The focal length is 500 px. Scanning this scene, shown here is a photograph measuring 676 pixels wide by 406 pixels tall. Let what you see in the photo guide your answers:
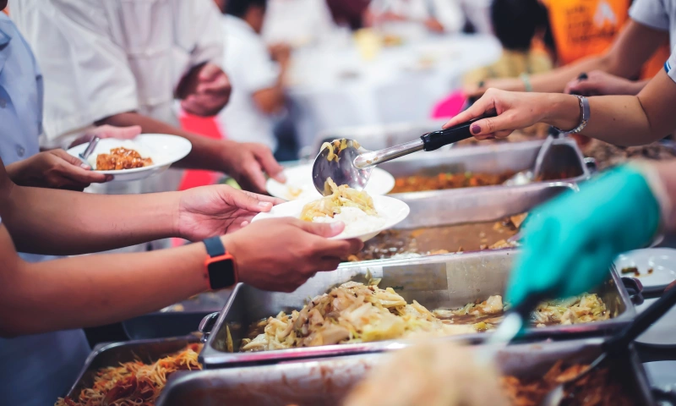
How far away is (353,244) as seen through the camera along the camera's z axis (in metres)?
1.46

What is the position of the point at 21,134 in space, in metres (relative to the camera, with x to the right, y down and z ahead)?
(-1.32, -0.29, 2.10)

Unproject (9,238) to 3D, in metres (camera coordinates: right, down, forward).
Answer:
(-0.82, 0.09, 1.26)

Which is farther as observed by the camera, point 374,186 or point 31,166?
point 374,186

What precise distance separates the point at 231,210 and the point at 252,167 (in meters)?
0.64

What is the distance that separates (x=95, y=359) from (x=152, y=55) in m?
1.90

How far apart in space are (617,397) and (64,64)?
9.58ft

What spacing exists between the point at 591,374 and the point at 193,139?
2104 millimetres

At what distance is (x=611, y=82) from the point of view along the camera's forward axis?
2.44 metres

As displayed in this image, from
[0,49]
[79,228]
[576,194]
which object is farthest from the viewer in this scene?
[0,49]

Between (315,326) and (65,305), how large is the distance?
0.70 m

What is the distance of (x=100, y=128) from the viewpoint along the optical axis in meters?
2.34

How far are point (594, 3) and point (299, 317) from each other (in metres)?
4.23

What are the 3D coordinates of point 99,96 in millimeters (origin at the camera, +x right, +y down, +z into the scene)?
(-1298, -577, 2730)

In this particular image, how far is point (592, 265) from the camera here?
1.10 m

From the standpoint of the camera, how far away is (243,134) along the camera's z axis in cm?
525

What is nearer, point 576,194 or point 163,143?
point 576,194

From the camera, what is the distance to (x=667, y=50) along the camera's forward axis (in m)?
3.70

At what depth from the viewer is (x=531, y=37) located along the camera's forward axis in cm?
533

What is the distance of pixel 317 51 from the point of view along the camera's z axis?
20.5ft

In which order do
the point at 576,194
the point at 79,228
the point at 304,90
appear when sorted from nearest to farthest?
the point at 576,194 < the point at 79,228 < the point at 304,90

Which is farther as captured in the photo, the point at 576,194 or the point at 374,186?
the point at 374,186

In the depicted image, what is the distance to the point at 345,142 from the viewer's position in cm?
211
